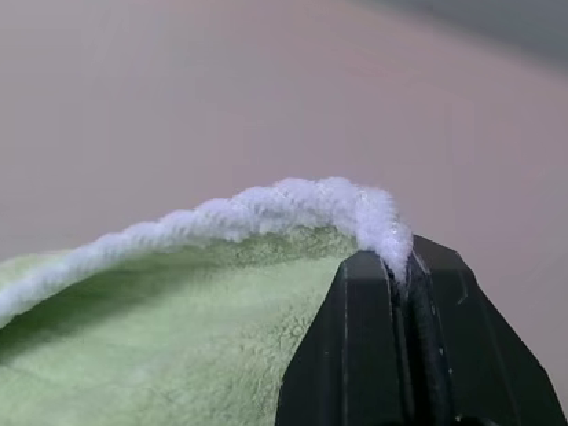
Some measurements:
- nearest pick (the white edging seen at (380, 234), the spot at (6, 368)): the white edging seen at (380, 234)
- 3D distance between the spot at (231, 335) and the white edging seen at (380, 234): 3.2 cm
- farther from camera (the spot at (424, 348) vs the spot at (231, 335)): the spot at (231, 335)
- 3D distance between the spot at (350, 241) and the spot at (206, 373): 3.4 cm
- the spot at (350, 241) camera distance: 10.1 cm
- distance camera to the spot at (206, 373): 9.4 cm
